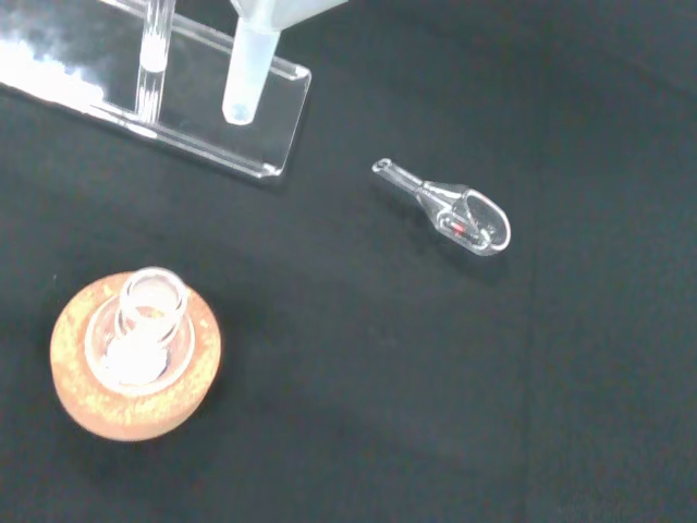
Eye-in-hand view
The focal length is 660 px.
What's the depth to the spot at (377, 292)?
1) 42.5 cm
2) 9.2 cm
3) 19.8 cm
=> 1)
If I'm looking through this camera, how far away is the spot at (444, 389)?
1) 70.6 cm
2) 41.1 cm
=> 2)
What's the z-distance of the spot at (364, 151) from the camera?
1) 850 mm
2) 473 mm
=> 2)
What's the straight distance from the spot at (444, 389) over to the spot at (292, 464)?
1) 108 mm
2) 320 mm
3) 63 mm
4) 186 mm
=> 1)
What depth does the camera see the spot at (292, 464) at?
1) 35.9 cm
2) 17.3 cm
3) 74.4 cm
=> 1)
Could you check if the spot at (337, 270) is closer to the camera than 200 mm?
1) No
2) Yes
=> 1)
